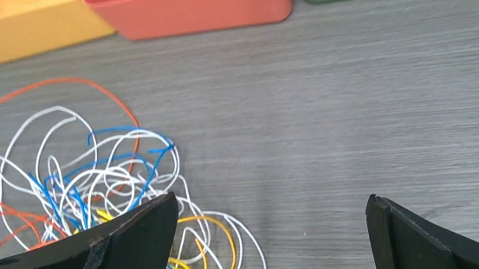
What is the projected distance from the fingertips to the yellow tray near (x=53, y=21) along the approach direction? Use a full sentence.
Counting only the direction the gripper points, the yellow tray near (x=53, y=21) is ahead of the jaw tips by 0.231 meters.

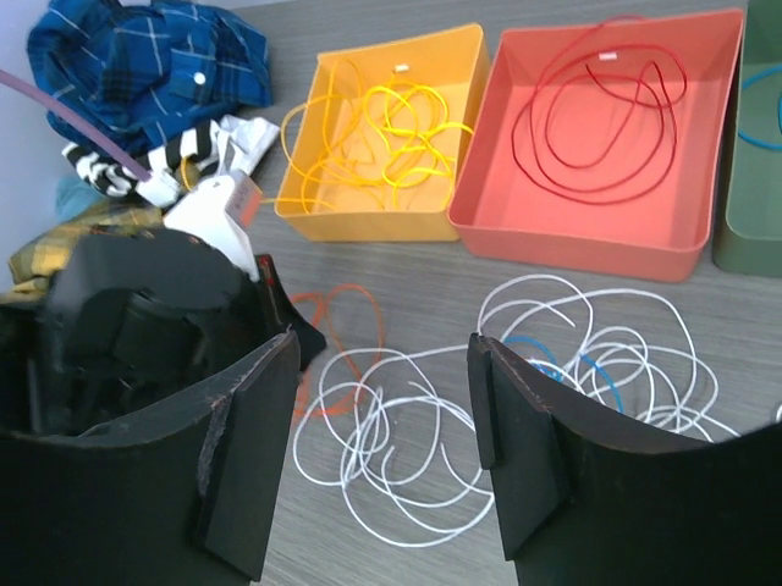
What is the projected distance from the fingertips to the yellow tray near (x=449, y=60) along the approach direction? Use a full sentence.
Counting only the direction the gripper points, the yellow tray near (x=449, y=60) is ahead of the jaw tips by 0.410 meters.

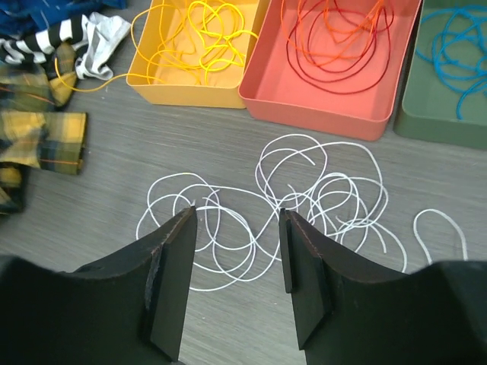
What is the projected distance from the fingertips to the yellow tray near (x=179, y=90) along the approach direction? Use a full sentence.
Counting only the direction the gripper points, the yellow tray near (x=179, y=90) is ahead of the jaw tips by 0.282 meters.

